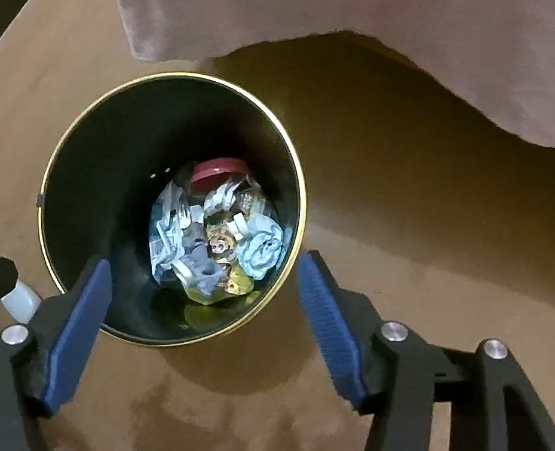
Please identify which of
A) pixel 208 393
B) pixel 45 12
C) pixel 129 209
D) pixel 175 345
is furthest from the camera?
pixel 45 12

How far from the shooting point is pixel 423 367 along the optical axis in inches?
2.94

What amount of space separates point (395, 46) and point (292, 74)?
29.5 cm

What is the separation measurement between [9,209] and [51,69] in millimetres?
302

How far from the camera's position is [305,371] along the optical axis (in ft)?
1.634

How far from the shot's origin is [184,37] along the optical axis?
30.5cm

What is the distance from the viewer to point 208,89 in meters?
0.313

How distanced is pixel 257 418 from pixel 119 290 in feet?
0.918

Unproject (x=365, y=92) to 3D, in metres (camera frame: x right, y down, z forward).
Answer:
(0.146, -0.204, 0.546)

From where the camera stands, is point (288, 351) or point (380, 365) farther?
point (288, 351)

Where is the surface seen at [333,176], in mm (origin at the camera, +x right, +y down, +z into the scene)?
(83, -70, 532)

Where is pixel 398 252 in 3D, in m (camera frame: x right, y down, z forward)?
(0.175, 0.042, 0.512)

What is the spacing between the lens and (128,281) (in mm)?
419

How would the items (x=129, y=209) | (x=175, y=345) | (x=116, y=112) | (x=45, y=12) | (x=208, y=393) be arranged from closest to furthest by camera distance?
1. (x=175, y=345)
2. (x=116, y=112)
3. (x=129, y=209)
4. (x=208, y=393)
5. (x=45, y=12)

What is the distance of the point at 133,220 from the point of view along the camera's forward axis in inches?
17.81

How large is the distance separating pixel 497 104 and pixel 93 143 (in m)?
0.387

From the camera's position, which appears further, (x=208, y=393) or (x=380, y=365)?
(x=208, y=393)

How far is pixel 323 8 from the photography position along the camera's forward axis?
259 millimetres

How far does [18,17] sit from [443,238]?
102.8 centimetres

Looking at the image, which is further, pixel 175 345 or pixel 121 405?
pixel 121 405

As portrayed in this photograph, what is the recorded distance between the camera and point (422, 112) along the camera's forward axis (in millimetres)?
537

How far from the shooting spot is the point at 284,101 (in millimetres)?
551

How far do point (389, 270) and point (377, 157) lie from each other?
16.6cm
